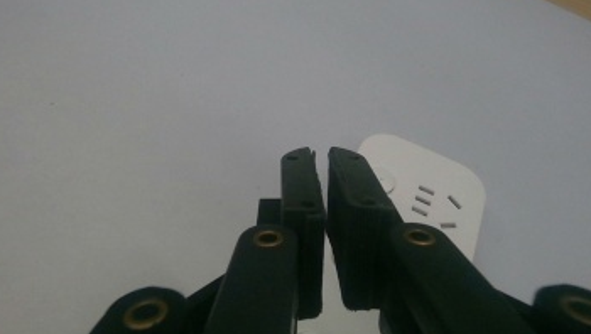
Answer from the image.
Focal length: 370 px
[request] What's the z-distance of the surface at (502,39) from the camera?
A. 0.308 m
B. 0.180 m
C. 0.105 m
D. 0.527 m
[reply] A
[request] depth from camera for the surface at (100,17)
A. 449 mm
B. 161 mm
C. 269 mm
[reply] C
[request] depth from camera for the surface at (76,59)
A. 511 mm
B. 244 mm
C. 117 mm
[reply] B
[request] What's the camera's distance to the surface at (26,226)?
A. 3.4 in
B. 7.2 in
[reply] B
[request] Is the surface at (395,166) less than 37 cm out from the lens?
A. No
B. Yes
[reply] B
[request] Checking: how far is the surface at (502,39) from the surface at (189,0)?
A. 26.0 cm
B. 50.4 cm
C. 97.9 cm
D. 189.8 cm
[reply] A
